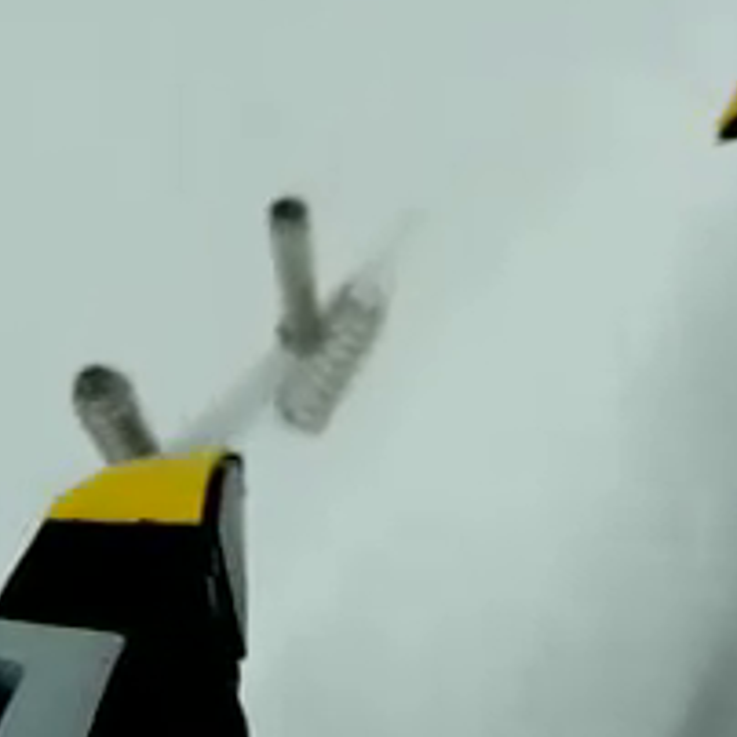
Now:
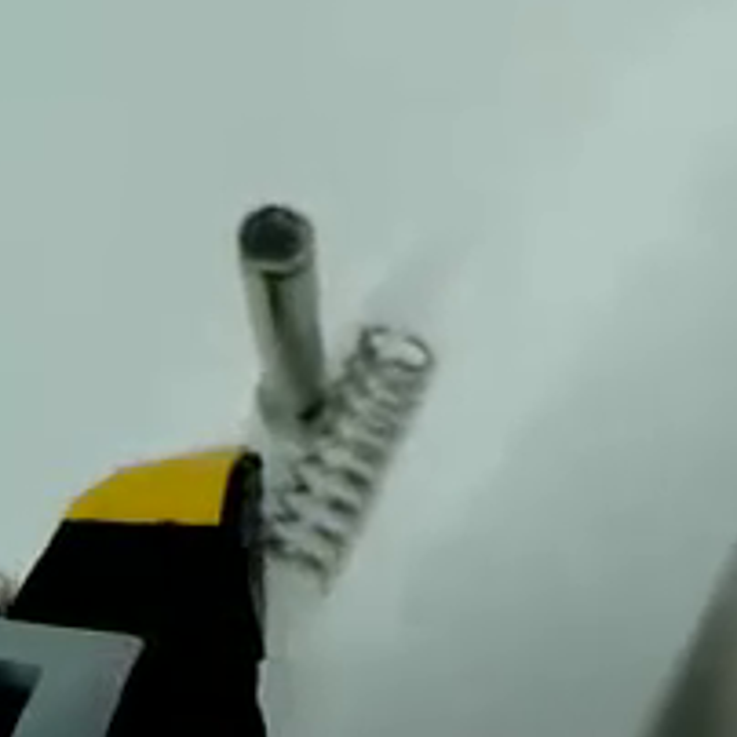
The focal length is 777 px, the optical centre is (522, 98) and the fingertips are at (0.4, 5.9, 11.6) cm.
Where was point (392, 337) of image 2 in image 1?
[361, 293]
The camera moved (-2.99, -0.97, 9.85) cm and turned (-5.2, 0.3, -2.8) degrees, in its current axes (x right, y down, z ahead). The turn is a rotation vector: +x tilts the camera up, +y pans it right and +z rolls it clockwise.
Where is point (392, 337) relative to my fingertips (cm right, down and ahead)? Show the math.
Same point in image 1: (361, 293)
Lens distortion: small
Without the rotation = (361, 293) rotated by (5.2, -0.3, 2.8) degrees = (352, 212)
Parallax in y = 212 - 337 = -125 px
Pixels from centre = 212 - 98 = 114 px
Depth = (focal length × move down - pixels from centre × move ahead) / parallax = (777 × (-0.97) - 114 × 9.85) / (-125) = (-753.69 - 1122.9) / (-125) = -1876.59 / (-125) = 15.0 cm
Right of the camera ≈ -2.6 cm
Down from the camera ≈ 4.8 cm
From the fingertips = (right, down, depth) - fingertips = (-2.6, 4.8, 15.0) - (0.4, 5.9, 11.6) = (-3.0, -1.1, 3.4) cm
Between the fingers? no
